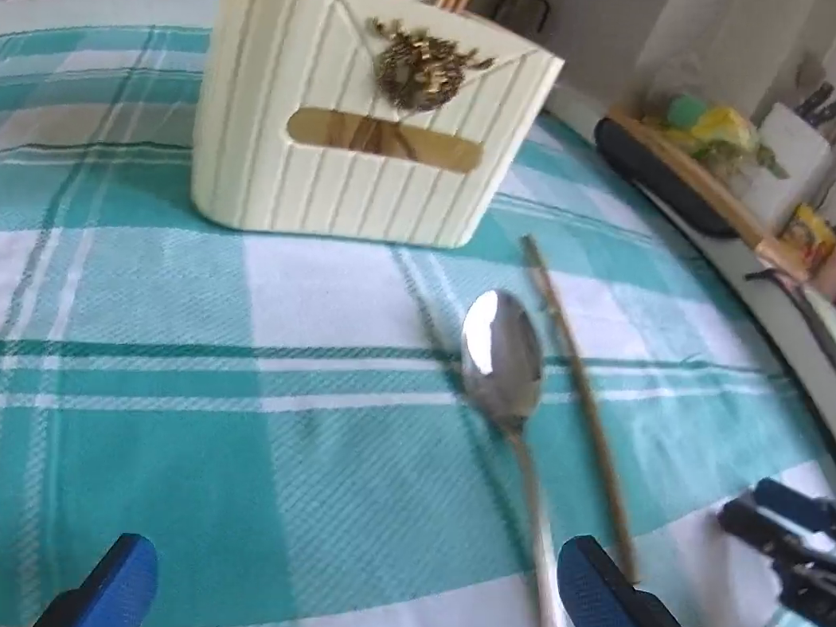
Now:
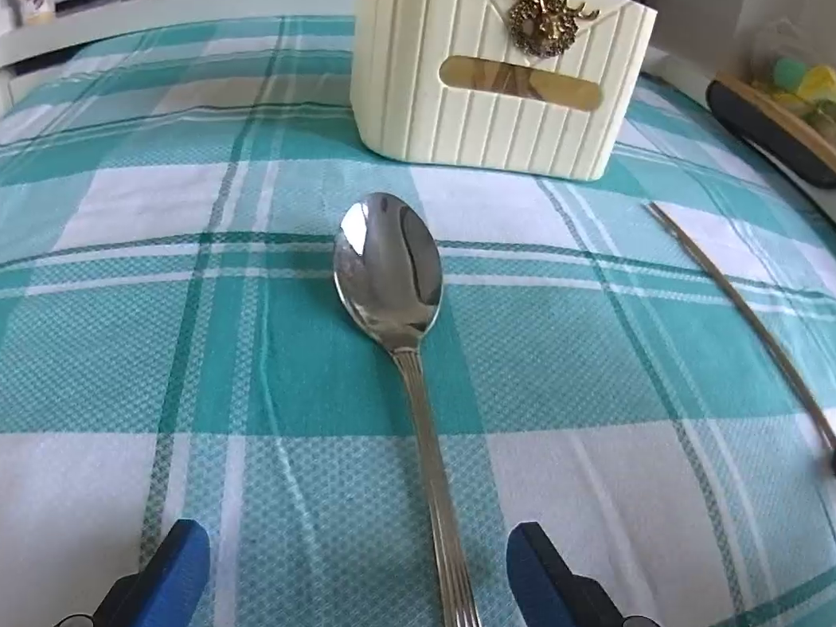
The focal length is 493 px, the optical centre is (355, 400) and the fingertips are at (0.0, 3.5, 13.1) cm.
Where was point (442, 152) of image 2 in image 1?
[282, 220]
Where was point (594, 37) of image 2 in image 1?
[482, 89]
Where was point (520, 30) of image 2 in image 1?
[391, 78]
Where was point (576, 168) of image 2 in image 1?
[440, 234]
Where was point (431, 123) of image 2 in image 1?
[272, 186]
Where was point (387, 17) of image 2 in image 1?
[231, 58]
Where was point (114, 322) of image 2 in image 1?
out of view
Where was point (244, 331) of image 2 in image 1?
[31, 490]
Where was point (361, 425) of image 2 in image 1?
[159, 616]
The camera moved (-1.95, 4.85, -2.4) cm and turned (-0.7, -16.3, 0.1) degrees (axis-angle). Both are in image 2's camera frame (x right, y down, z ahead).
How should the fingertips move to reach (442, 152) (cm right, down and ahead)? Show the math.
Same point in image 1: (282, 220)
Lens distortion: too large to triangulate
Depth ≈ 24.5 cm
Right of the camera ≈ 4.8 cm
Down from the camera ≈ -13.7 cm
Offset = (right, down, depth) − fingertips = (4.8, -13.7, 24.5) − (0.0, 3.5, 13.1) = (4.8, -17.2, 11.4) cm
Between the fingers? no
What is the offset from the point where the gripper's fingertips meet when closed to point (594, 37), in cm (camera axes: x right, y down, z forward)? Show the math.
Same point in image 1: (482, 89)
Lens distortion: too large to triangulate
Depth ≈ 18.3 cm
Right of the camera ≈ 12.5 cm
Down from the camera ≈ -19.0 cm
Offset = (right, down, depth) − fingertips = (12.5, -19.0, 18.3) − (0.0, 3.5, 13.1) = (12.5, -22.5, 5.2) cm
Between the fingers? no
